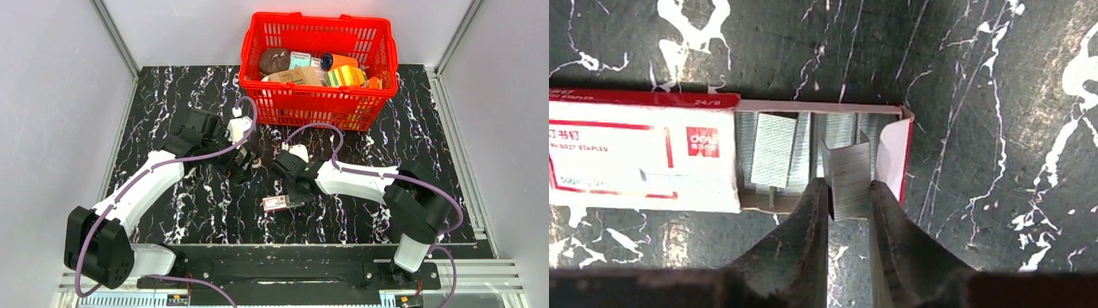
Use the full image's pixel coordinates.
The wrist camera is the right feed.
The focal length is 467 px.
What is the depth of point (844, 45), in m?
0.143
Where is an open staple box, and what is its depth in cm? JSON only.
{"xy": [629, 156], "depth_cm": 14.7}
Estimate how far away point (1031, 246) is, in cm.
17.7
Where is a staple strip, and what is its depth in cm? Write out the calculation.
Pixel: (853, 163)
Edges: (846, 146), (854, 218)
Span in pixels = √((854 - 846)² + (218 - 146)²) = 72 px
Actual span ≈ 2.2 cm
Distance = focal length · actual span / span in pixels = 467 · 2.2 / 72 = 14.3 cm
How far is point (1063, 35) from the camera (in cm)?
14.1
